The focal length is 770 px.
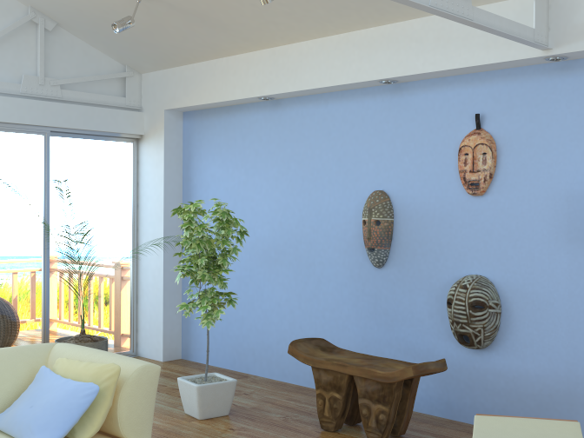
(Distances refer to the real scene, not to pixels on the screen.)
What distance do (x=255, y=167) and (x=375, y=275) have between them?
149cm

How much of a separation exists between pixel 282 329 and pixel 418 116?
201cm

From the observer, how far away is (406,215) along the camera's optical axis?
5.15 metres

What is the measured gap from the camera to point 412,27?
16.0 ft

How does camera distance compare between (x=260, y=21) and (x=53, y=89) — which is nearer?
(x=260, y=21)

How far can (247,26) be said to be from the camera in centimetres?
557

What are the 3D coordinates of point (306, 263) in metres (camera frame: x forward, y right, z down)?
(5.82, 0.11, 0.34)

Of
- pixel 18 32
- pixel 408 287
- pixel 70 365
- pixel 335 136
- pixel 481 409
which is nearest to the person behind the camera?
pixel 70 365

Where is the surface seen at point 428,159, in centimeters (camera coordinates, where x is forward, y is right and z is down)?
(502, 89, -39)

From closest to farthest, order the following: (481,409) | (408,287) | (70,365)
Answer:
(70,365) < (481,409) < (408,287)

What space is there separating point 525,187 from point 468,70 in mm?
803

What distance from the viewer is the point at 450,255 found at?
4898mm

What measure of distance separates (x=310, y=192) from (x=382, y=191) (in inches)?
27.7

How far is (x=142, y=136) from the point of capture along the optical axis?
7.01 metres

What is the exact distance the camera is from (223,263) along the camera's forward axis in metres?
4.91

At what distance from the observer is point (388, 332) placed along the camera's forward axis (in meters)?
5.26

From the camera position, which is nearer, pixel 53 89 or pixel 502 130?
pixel 502 130

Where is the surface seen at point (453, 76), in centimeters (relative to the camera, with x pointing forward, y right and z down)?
(488, 103, -91)

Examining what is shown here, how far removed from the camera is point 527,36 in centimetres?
404

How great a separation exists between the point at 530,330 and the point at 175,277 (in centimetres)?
341

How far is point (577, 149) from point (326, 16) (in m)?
1.88

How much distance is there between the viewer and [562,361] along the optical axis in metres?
4.35

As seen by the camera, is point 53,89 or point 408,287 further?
point 53,89
